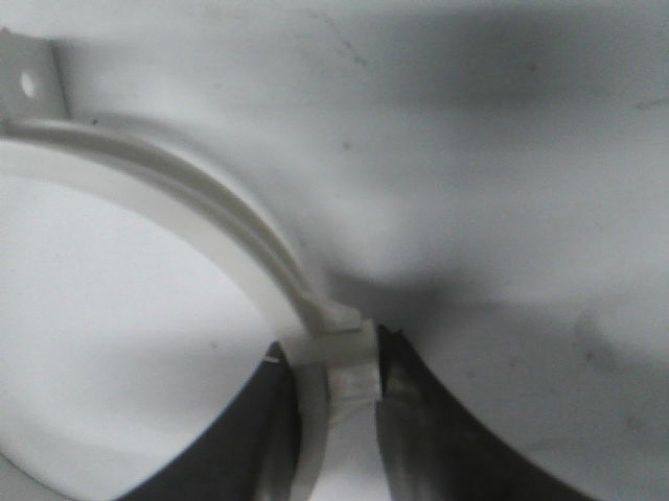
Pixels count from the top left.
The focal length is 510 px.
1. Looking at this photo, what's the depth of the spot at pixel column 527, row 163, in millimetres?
Depth: 114 millimetres.
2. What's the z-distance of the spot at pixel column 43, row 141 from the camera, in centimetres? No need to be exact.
Approximately 9 centimetres.
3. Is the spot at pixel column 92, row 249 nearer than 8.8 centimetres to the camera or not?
no
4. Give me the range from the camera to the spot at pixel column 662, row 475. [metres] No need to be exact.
0.13 metres from the camera.
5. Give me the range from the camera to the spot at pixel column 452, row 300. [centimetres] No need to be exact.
12 centimetres, roughly.
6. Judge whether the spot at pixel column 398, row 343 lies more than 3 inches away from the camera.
yes
